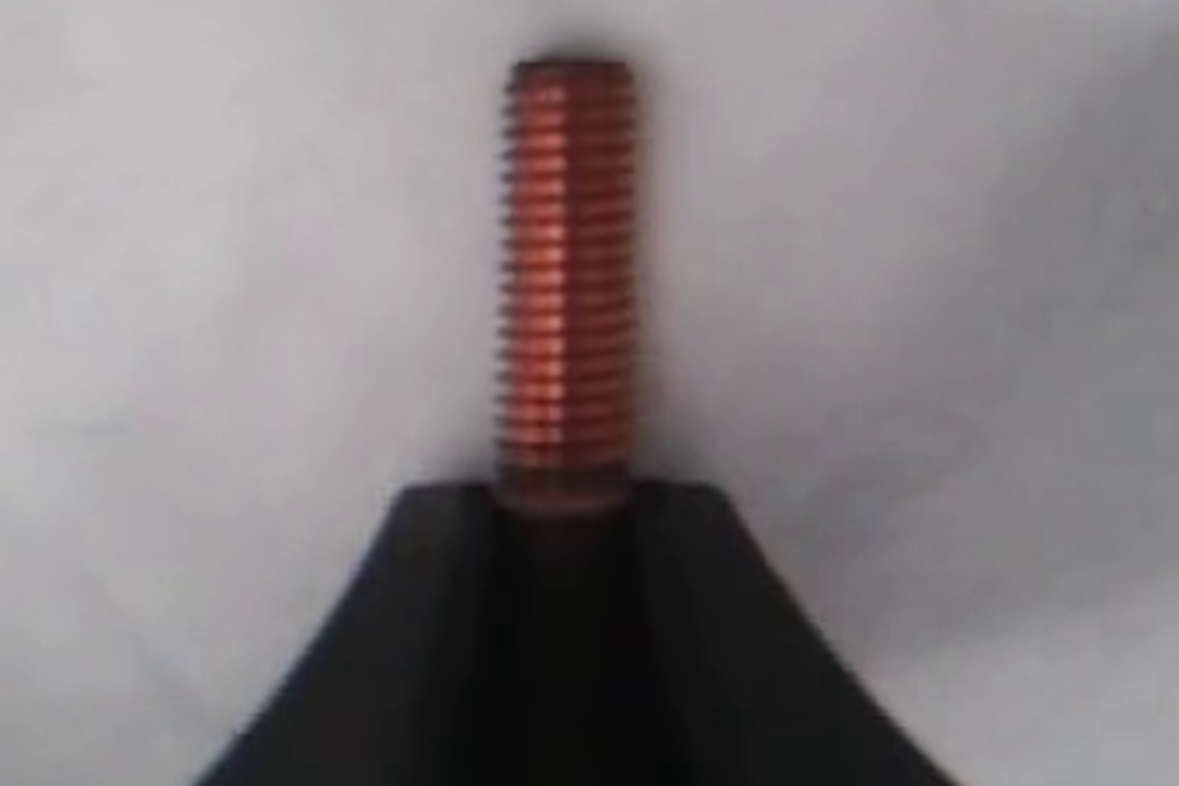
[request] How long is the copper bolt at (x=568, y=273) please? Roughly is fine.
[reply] My estimate is 3cm.
